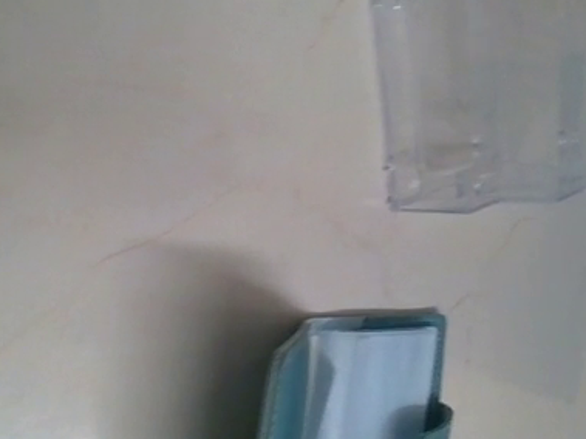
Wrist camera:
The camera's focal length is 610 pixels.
Prompt: Estimate the distance between the camera and the point at 252,311. Use millimetres.
Response: About 208 millimeters.

Prompt: Estimate the distance between the camera and the point at 70,231. Use millimetres.
Response: About 159 millimeters.

Prompt: Estimate the distance between the camera and the point at 221,419. Use millimetres.
Response: About 202 millimeters.

Prompt: Estimate the distance between the camera and the point at 336,193. Use millimetres.
Response: About 232 millimeters.

Prompt: Estimate the distance between the camera and the point at 87,153. Use millimetres.
Response: About 161 millimeters.

